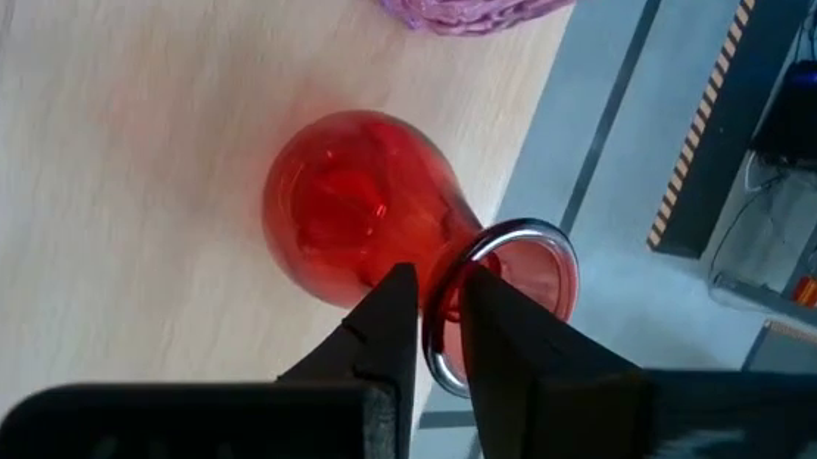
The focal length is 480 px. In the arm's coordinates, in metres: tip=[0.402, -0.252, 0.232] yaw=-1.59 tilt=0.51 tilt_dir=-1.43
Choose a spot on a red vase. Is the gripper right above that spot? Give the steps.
Red vase: at (365, 209)
Going straight down, the gripper lands at: (386, 244)
Gap right in the picture ≈ -0.001 m
Gap up in the picture ≈ 0.008 m
Picture right, in the arm's axes = (cos(yaw), sin(yaw)) = (cos(-1.59), sin(-1.59)) = (-0.019, -1.000)
Picture up, in the arm's axes = (-sin(yaw), cos(yaw)) = (1.000, -0.019)
Move = gap right × picture right + gap up × picture up = -0.001 × (-0.019, -1.000) + 0.008 × (1.000, -0.019) = (0.008, 0.001) m
Target = tip + move = (0.402, -0.252) + (0.008, 0.001) = (0.410, -0.251) m
Length of the move = √(0.008² + 0.001²) = 0.008 m
Lined up (within 0.02 m)? 0.008 < 0.02, so yes
